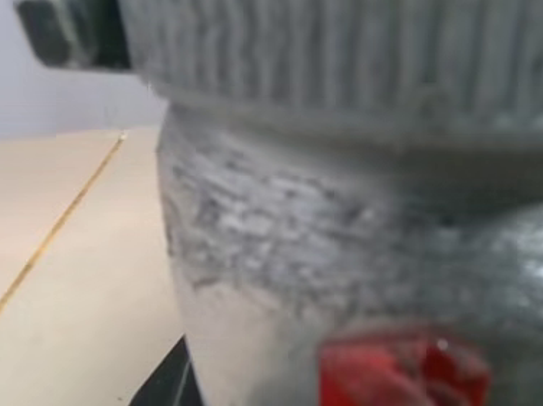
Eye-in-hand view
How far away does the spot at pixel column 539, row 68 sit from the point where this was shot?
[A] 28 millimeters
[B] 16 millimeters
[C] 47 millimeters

C

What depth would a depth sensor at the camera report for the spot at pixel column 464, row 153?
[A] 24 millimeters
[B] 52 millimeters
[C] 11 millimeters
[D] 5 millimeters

B

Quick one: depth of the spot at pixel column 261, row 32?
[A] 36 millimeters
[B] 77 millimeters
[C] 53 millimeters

C

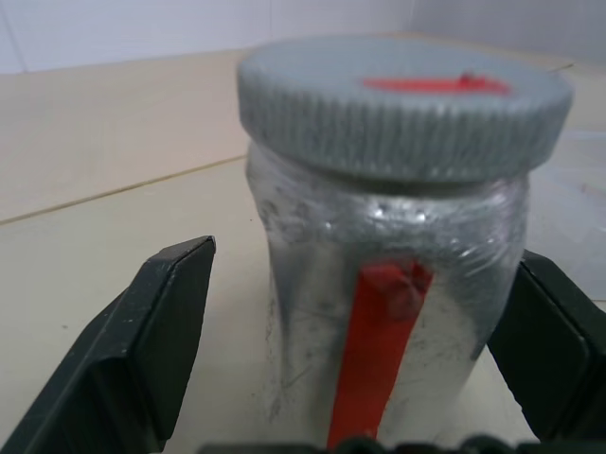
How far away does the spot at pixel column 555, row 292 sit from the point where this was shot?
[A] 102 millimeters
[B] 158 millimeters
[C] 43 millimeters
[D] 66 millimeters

D

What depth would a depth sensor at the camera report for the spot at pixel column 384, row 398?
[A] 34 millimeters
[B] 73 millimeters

B

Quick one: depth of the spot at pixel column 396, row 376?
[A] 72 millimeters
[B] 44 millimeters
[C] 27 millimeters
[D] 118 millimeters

A

